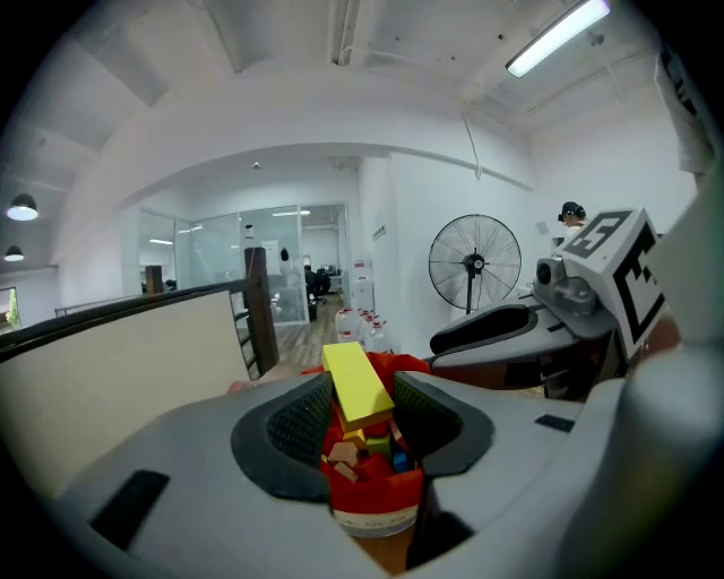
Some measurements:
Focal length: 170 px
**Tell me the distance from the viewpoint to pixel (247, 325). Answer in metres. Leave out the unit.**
1.091

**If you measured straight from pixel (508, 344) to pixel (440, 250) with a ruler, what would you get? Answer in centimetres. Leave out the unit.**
151.7

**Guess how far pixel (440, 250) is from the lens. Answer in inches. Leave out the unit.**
56.3

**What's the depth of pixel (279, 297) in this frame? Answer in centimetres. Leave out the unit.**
319.0

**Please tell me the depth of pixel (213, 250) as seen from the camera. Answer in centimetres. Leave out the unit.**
275.5

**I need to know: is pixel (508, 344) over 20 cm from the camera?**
no

